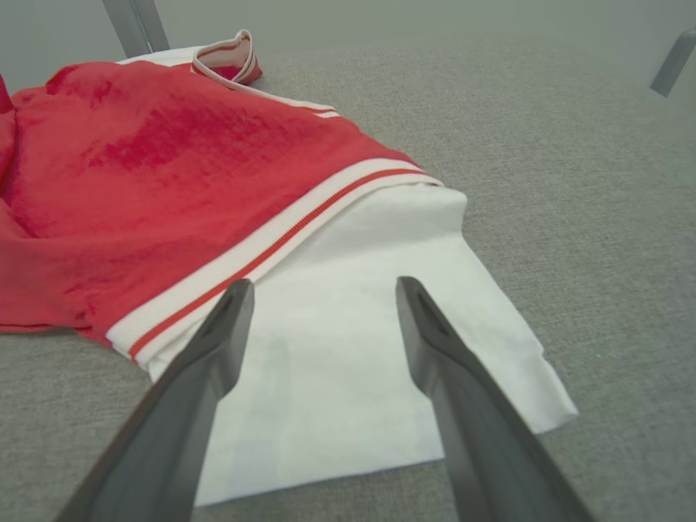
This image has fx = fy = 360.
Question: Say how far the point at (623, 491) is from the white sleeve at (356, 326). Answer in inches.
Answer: ~3.8 inches

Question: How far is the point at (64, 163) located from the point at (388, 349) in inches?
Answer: ~7.6 inches

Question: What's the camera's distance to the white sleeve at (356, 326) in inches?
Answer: ~5.3 inches

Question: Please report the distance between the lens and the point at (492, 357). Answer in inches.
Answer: ~5.1 inches

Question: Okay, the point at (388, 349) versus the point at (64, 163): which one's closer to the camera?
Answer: the point at (388, 349)

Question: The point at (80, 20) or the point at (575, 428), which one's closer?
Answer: the point at (575, 428)

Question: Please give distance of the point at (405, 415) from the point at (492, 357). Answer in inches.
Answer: ~1.5 inches

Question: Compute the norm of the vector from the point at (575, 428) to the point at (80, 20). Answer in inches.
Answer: ~28.4 inches

